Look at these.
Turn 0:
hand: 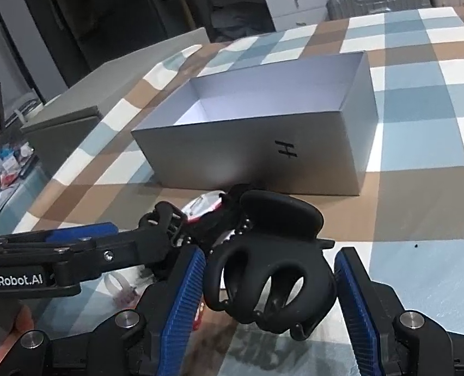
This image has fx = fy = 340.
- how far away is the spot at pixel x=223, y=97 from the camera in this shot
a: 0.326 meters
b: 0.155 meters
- a
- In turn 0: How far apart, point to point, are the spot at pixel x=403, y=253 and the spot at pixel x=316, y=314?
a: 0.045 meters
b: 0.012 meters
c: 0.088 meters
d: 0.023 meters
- c
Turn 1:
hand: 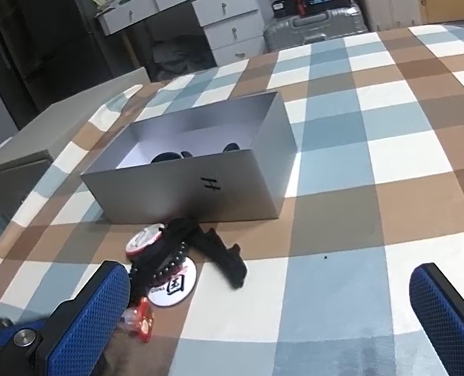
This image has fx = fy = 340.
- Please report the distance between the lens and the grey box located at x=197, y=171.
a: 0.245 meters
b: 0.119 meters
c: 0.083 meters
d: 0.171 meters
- a
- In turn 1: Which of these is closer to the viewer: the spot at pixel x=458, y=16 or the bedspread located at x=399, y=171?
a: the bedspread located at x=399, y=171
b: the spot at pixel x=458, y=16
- a
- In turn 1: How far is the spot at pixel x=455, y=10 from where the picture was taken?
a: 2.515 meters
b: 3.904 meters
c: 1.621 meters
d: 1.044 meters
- c
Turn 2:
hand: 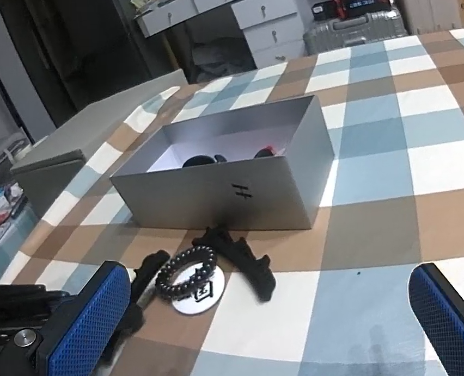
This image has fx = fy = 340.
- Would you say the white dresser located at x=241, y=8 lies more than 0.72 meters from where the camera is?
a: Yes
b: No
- a
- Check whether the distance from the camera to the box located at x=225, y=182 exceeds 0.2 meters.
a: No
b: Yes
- b
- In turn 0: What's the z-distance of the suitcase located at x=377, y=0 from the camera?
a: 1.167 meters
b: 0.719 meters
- a
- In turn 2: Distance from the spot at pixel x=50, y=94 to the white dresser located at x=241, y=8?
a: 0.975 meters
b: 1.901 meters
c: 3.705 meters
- b
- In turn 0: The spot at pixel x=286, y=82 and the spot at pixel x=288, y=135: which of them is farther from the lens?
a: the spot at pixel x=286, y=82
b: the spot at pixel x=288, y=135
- a
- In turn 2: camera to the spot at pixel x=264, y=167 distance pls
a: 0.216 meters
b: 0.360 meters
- a
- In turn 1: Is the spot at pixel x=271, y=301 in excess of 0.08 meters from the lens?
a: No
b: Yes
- b
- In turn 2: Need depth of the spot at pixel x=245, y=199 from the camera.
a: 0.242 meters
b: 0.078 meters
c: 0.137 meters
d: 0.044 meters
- a
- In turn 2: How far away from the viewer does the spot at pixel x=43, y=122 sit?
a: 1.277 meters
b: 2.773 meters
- b
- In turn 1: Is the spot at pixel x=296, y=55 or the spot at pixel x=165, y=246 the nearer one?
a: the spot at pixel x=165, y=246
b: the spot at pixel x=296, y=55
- a
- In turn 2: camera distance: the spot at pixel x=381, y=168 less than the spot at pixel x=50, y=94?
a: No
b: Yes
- b
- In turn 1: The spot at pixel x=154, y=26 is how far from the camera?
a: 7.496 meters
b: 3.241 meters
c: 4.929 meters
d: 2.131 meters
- d
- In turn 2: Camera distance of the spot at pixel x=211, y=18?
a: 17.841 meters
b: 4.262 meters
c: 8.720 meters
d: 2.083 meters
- d
